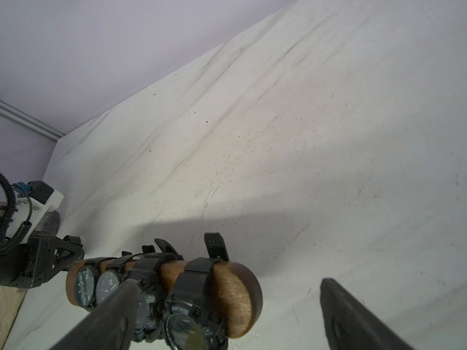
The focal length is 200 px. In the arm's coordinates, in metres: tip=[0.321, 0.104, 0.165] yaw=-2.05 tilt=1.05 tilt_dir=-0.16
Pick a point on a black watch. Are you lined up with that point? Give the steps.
Black watch: pixel (192, 324)
Where the gripper would land, going straight down: (296, 293)
Offset right in the image ~ -0.053 m
Offset up in the image ~ -0.019 m
Image right, in the arm's axes = (cos(yaw), sin(yaw)) = (cos(-2.05), sin(-2.05)) = (-0.461, -0.887)
Image up, in the arm's axes = (-sin(yaw), cos(yaw)) = (0.887, -0.461)
Move = offset right * image right + offset up * image up = -0.053 * (-0.461, -0.887) + (-0.019) * (0.887, -0.461) = (0.008, 0.056) m
New position = tip + move = (0.321, 0.104) + (0.008, 0.056) = (0.329, 0.160) m
Distance to move = sqrt(0.008**2 + 0.056**2) = 0.057 m
Lined up (within 0.02 m)? 0.057 >= 0.02, so no
